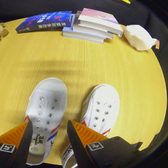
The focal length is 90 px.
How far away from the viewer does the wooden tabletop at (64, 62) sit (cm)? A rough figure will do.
28

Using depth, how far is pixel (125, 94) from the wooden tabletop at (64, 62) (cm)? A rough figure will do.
22

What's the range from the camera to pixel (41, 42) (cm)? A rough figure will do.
30

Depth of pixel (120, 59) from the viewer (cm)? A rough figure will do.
32

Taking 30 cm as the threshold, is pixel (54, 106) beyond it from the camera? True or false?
false

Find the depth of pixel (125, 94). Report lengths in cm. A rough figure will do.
26

